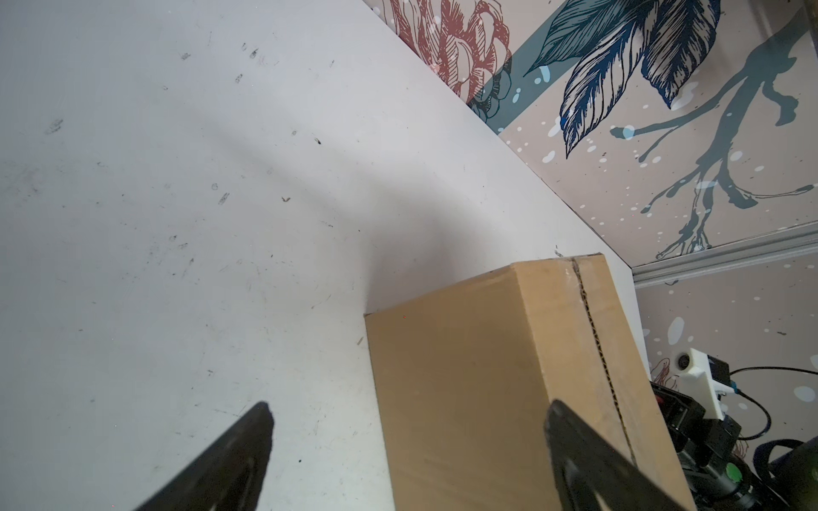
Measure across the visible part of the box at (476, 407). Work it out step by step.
Physical span ≈ 20.0 cm
Edge pixels: (382, 423), (647, 379)
Span in the image = √((647 − 382)² + (423 − 379)²) = 269 px
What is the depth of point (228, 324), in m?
0.21
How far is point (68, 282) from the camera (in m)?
0.17
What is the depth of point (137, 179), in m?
0.20
